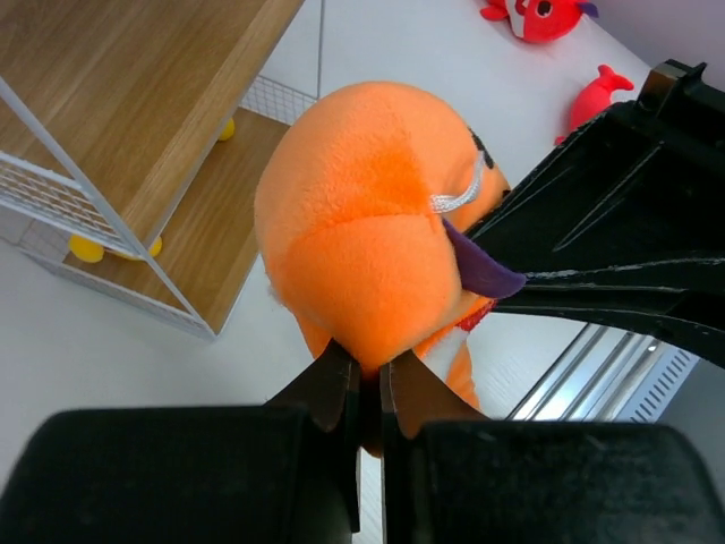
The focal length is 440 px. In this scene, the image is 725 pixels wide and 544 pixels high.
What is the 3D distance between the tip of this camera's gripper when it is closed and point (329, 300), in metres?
0.042

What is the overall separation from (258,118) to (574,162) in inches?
20.04

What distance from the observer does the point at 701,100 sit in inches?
5.61

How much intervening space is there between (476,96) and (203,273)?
0.470 metres

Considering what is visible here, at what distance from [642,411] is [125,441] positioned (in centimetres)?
62.2

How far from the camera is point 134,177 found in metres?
0.276

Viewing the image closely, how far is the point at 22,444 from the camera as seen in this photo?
42.9 cm

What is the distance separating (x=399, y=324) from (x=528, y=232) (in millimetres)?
64

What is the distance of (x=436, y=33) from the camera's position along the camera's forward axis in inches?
27.62

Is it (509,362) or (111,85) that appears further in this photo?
(509,362)

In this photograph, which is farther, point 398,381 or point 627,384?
point 627,384

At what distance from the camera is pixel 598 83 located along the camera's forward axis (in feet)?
2.109

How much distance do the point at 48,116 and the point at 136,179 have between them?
0.075m

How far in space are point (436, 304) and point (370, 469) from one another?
45 millimetres

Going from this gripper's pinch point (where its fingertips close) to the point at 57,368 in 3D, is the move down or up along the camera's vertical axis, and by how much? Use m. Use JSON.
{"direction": "down", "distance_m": 0.081}

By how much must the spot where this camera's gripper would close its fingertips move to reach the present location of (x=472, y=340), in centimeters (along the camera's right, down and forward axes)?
(12.4, 6.2, 38.0)

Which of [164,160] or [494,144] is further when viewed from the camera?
[494,144]

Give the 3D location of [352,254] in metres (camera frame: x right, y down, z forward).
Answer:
(-0.004, -0.004, 0.108)

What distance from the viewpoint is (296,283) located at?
0.376 feet

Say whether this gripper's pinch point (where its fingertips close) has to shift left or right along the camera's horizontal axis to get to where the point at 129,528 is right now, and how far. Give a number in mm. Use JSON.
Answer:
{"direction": "left", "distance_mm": 17}

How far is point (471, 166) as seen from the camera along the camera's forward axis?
0.432ft

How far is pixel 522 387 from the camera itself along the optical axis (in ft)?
1.704

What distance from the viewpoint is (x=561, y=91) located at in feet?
2.283

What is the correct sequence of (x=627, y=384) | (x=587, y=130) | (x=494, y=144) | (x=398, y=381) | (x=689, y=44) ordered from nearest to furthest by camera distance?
(x=398, y=381)
(x=587, y=130)
(x=627, y=384)
(x=494, y=144)
(x=689, y=44)

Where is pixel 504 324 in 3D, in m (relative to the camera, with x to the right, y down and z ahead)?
(0.167, 0.064, 0.543)

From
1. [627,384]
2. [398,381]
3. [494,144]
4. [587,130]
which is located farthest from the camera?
[494,144]

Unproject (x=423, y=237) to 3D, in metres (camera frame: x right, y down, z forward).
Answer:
(0.014, -0.009, 0.111)
